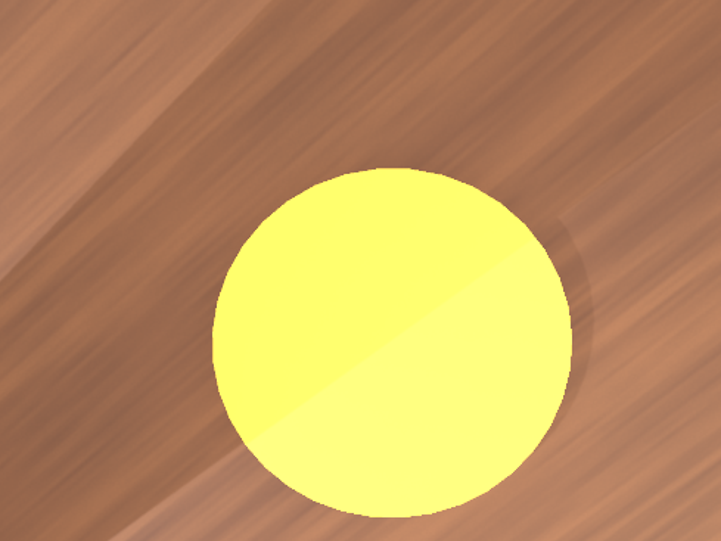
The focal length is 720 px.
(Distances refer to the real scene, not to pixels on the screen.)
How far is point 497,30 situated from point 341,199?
6.1 cm

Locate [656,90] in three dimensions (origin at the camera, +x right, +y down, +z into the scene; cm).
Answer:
(7.9, -4.8, 19.7)

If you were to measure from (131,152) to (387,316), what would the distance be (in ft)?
0.276

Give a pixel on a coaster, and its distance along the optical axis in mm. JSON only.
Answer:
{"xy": [391, 342], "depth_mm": 202}

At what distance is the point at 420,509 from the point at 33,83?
162 mm

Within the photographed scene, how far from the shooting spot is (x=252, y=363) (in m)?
0.203

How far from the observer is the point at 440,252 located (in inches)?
7.82

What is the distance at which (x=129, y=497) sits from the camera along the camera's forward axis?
0.213 metres

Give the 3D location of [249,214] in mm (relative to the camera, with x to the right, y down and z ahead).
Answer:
(-31, -16, 202)

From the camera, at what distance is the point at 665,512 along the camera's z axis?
21.3cm

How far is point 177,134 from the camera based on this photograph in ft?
0.652

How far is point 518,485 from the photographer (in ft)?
0.695

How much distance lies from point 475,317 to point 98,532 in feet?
0.429

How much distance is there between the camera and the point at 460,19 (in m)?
0.194

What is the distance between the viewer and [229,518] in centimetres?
21.4
